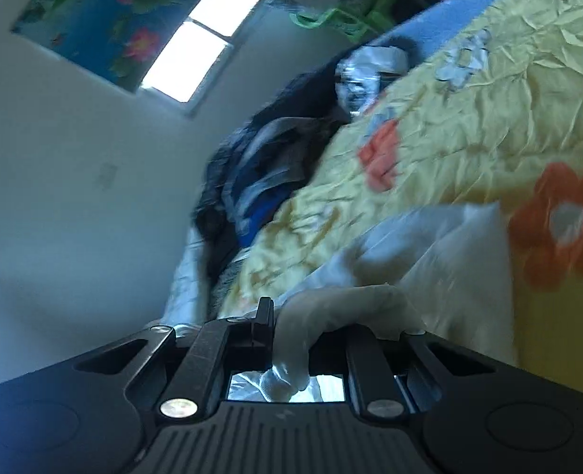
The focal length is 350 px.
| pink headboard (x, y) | no pink headboard in view |
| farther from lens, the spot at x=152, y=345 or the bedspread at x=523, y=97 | bedspread at x=523, y=97 |
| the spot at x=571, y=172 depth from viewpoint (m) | 0.199 |
